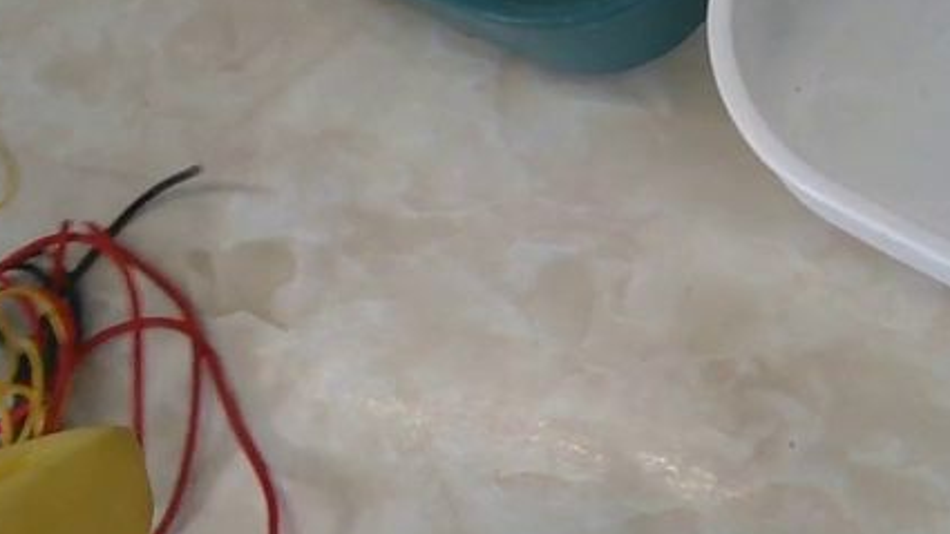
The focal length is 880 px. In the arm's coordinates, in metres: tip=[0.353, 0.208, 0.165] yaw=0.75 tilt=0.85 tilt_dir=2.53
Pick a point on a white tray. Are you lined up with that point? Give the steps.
White tray: pixel (863, 217)
Going straight down, the gripper lands at: (707, 479)
Error right in the image ≈ 0.041 m
Error up in the image ≈ 0.052 m
Image right, in the arm's axes = (cos(yaw), sin(yaw)) = (cos(0.75), sin(0.75)) = (0.732, 0.682)
Image up, in the arm's axes = (-sin(yaw), cos(yaw)) = (-0.682, 0.732)
Move = error right * image right + error up * image up = 0.041 * (0.732, 0.682) + 0.052 * (-0.682, 0.732) = (-0.005, 0.066) m
Goal = tip + move = (0.353, 0.208) + (-0.005, 0.066) = (0.348, 0.274) m
Distance to move = sqrt((-0.005)^2 + 0.066^2) = 0.066 m
Lined up (within 0.02 m)? 0.066 >= 0.02, so no
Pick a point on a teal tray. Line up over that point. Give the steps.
Teal tray: pixel (506, 10)
Going straight down, the gripper lands at: (707, 479)
Error right in the image ≈ -0.037 m
Error up in the image ≈ 0.108 m
Image right, in the arm's axes = (cos(yaw), sin(yaw)) = (cos(0.75), sin(0.75)) = (0.732, 0.682)
Image up, in the arm's axes = (-sin(yaw), cos(yaw)) = (-0.682, 0.732)
Move = error right * image right + error up * image up = -0.037 * (0.732, 0.682) + 0.108 * (-0.682, 0.732) = (-0.101, 0.054) m
Goal = tip + move = (0.353, 0.208) + (-0.101, 0.054) = (0.252, 0.262) m
Distance to move = sqrt((-0.101)^2 + 0.054^2) = 0.115 m
Lined up already (within 0.02 m)? 0.115 >= 0.02, so no
